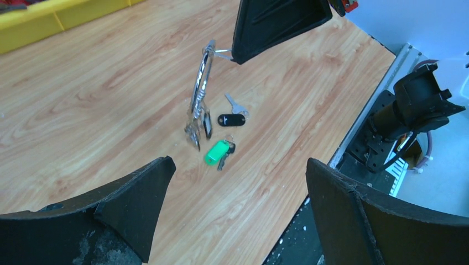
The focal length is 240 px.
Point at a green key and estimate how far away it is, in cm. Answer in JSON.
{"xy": [219, 150], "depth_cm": 38.1}
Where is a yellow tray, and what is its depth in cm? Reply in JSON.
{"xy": [49, 16], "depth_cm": 36.3}
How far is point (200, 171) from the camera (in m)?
0.36
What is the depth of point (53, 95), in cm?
35.8
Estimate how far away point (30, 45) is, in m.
0.38
